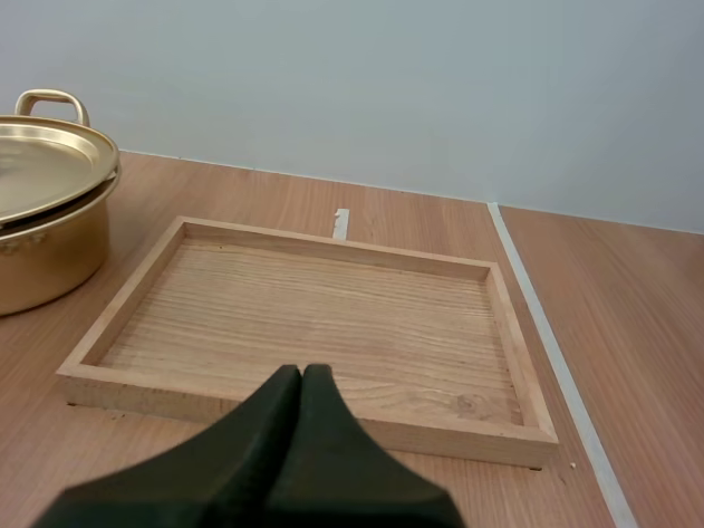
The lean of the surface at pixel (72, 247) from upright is 11°.
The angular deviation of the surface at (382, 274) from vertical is 86°.
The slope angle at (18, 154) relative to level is 11°.
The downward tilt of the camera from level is 36°.
